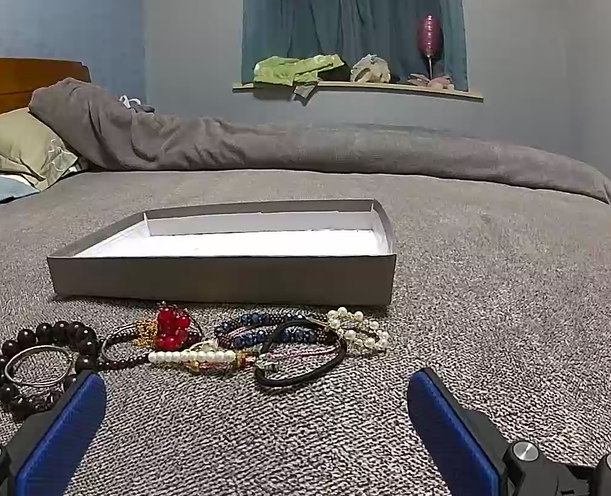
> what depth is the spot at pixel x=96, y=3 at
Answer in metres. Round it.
1.6
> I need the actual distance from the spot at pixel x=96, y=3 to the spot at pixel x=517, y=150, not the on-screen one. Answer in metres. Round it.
2.3
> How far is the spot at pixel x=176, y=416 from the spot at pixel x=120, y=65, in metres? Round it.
2.5
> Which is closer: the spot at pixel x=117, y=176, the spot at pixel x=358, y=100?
spot at pixel x=117, y=176
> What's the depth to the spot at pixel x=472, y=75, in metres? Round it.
2.0
